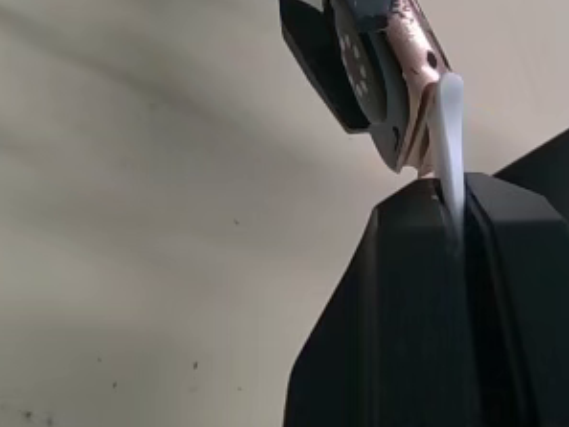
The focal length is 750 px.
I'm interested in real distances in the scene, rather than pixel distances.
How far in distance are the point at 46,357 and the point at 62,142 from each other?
53 millimetres

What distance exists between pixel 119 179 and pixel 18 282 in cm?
3.9

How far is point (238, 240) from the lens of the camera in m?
0.209

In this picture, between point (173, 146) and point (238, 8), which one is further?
point (238, 8)

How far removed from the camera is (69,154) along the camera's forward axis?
7.42 inches

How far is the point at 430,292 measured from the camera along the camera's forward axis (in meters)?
0.068

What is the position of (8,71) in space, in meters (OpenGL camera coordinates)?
(-0.067, 0.035, -0.189)

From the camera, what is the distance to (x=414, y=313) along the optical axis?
66mm

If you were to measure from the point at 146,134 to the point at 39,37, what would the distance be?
37 millimetres

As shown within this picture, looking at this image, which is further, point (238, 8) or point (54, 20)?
point (238, 8)

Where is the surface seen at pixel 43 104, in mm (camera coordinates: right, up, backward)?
(-59, 27, -190)

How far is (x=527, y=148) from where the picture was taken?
35.4 centimetres

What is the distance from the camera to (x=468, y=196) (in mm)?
84

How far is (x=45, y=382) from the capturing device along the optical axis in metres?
0.160

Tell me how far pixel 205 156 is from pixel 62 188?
0.045m

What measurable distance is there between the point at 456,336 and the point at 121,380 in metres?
0.120

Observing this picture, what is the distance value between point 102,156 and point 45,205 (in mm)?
22

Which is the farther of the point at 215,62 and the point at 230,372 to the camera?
the point at 215,62

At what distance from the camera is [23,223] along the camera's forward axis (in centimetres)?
17.3

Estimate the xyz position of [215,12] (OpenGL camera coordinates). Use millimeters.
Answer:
(-23, 67, -249)

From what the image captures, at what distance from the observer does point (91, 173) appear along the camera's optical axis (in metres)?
0.190
